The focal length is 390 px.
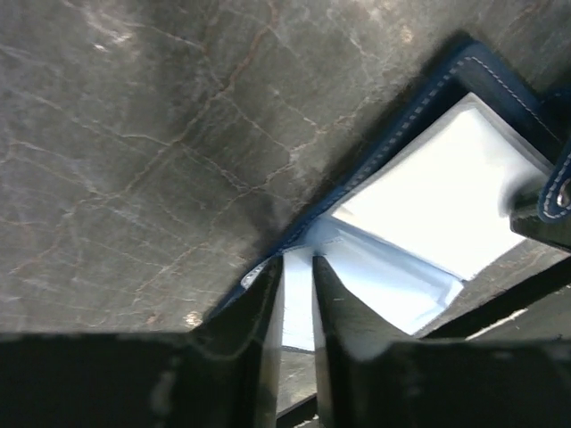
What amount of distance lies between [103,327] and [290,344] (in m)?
0.090

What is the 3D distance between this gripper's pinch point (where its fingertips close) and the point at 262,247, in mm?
15

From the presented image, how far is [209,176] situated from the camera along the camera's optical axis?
0.410 ft

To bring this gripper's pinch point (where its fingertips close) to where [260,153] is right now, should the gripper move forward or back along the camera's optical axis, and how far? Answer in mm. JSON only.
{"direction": "back", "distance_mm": 27}

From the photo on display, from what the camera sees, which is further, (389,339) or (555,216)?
(555,216)

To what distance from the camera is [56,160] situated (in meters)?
0.112

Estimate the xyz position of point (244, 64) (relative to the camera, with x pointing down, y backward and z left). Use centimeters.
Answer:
(-3.9, -10.3, 1.1)

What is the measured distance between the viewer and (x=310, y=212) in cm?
14.4

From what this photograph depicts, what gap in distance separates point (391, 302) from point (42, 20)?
0.167 m

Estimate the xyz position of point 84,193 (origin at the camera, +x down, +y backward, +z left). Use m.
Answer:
(-0.006, -0.122, 0.062)

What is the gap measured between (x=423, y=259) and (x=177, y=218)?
4.27 inches

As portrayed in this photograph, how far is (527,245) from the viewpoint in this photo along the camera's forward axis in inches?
7.32

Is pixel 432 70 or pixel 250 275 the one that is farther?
pixel 250 275

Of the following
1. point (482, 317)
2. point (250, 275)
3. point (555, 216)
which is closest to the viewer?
point (555, 216)

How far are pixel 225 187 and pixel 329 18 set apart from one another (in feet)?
0.198

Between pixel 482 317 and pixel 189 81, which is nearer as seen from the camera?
pixel 189 81

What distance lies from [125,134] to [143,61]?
2.2 cm

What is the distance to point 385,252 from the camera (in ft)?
0.535

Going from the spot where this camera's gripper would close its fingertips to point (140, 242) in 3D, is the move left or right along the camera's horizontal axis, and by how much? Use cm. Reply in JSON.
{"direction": "left", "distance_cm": 5.6}

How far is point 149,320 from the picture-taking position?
0.172 m

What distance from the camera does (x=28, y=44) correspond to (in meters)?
0.091

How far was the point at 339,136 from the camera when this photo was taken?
12.3 centimetres

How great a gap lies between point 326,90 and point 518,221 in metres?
0.098

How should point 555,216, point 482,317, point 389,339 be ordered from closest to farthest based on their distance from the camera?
point 389,339 < point 555,216 < point 482,317

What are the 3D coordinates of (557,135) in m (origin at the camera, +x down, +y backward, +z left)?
(-0.028, -0.131, -0.096)

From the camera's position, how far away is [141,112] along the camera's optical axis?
0.107 m

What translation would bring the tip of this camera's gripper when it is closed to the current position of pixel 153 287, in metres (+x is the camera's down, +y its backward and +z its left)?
(0.011, -0.008, 0.058)
